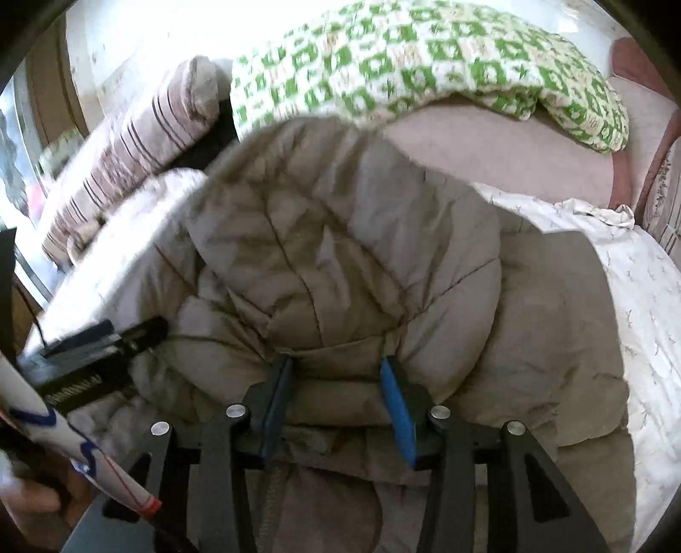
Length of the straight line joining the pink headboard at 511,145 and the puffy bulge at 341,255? 368 mm.
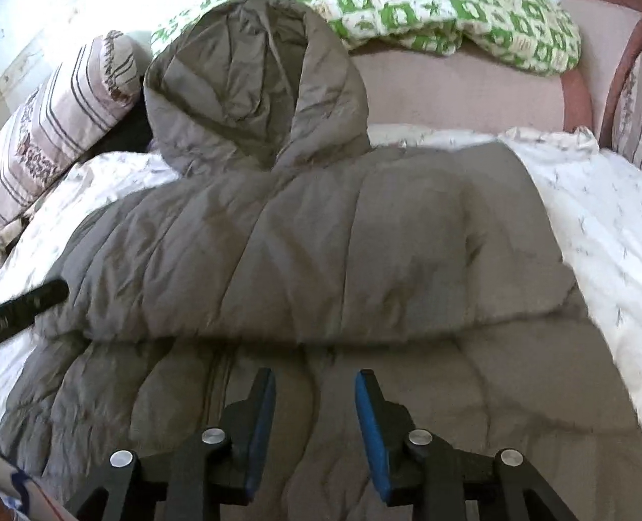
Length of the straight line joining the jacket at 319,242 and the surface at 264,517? 163 mm.
